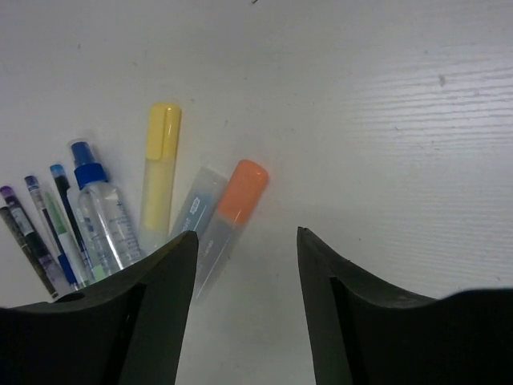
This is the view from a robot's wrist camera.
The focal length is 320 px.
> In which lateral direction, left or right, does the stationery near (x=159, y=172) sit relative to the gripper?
left
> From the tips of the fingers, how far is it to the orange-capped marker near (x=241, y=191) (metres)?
about 0.074 metres
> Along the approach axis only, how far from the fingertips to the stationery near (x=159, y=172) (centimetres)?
about 9.0 centimetres
